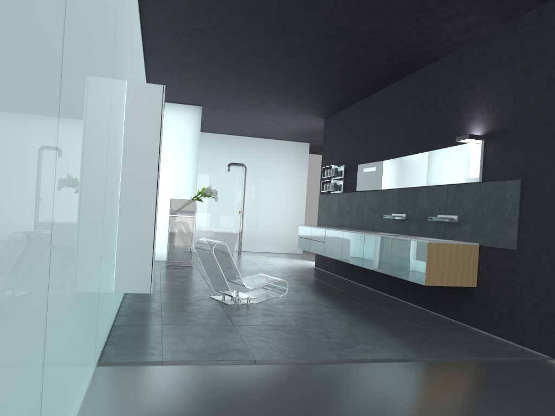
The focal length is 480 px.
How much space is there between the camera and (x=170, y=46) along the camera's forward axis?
295 inches

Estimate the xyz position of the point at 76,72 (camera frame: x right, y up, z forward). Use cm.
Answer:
(-93, 68, 222)

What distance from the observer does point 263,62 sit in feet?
26.0

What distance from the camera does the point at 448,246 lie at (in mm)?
5982

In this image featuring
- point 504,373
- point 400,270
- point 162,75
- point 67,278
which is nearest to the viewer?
point 67,278

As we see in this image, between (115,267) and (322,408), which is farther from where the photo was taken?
(115,267)

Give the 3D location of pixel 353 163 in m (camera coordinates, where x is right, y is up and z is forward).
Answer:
(1.63, 1.17, 10.27)

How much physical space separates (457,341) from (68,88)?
4811 mm

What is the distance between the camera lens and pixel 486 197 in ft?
19.7

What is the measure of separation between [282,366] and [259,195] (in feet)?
39.2

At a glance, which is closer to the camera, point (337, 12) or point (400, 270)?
point (337, 12)

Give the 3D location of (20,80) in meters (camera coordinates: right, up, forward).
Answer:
(-0.74, 0.39, 1.37)

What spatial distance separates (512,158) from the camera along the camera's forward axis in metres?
5.63

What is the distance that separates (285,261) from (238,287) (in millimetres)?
5257

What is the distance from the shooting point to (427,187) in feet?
24.1

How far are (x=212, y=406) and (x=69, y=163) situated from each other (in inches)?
74.0

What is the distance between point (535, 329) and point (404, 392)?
2302 mm

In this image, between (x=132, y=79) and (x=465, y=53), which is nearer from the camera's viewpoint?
(x=132, y=79)

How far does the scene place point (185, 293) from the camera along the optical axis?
7300mm

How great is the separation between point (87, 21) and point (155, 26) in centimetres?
465

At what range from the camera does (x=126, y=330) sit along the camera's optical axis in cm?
490

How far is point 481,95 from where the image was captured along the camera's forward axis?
626cm

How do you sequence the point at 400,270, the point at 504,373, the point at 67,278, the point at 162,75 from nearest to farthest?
the point at 67,278 < the point at 504,373 < the point at 400,270 < the point at 162,75
